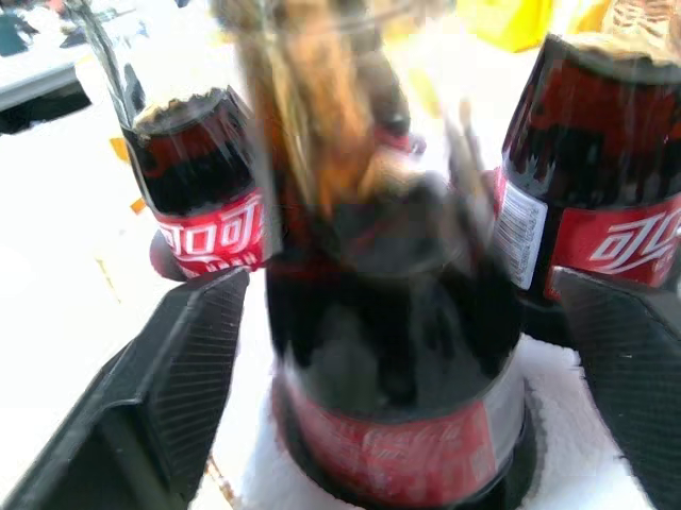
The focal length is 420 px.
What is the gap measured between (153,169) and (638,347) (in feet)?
0.440

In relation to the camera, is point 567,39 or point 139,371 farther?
point 567,39

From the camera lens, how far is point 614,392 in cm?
7.6

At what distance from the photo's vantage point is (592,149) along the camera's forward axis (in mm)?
107

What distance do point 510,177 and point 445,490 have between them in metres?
0.089

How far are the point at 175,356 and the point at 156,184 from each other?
8.9 cm

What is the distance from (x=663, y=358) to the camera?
0.065 m

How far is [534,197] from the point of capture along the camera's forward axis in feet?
0.399

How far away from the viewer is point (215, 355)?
0.252ft

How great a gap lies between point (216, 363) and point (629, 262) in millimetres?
115

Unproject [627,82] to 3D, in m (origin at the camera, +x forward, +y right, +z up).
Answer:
(0.099, 0.069, 0.041)

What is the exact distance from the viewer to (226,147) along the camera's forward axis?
5.17 inches

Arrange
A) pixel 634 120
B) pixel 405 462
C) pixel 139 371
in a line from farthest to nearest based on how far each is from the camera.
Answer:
pixel 634 120
pixel 405 462
pixel 139 371

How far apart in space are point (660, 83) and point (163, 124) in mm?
131

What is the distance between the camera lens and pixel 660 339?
66mm

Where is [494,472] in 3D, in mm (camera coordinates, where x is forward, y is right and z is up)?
(89, 33, -47)

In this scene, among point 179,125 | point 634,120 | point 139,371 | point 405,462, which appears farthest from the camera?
point 179,125

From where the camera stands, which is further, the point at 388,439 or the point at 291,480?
the point at 291,480

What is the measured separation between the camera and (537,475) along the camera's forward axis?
0.097 m

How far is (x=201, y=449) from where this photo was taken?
7.0cm

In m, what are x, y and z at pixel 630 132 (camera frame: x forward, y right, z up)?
(0.102, 0.072, 0.030)
